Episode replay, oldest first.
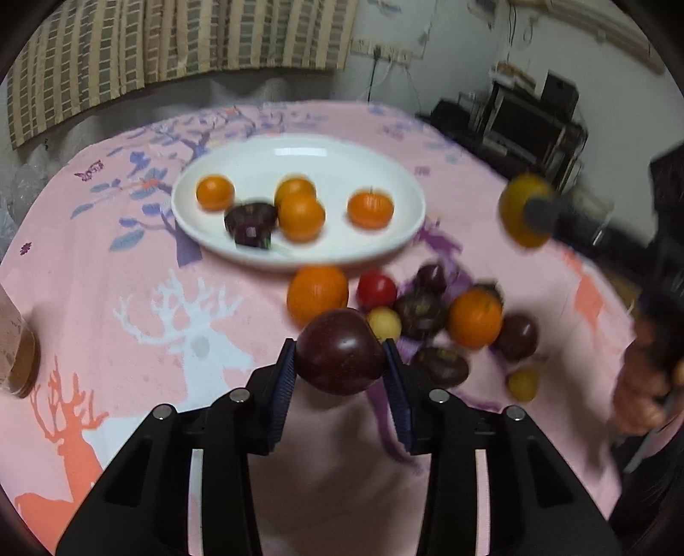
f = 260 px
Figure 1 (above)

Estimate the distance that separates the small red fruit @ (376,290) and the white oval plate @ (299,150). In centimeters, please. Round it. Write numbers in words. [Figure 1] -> twenty-five centimetres
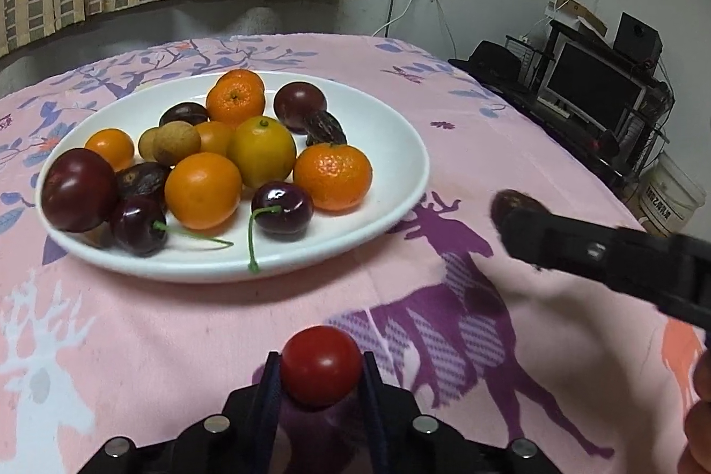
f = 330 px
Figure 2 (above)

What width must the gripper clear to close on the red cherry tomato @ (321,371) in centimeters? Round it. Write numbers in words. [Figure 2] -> three centimetres
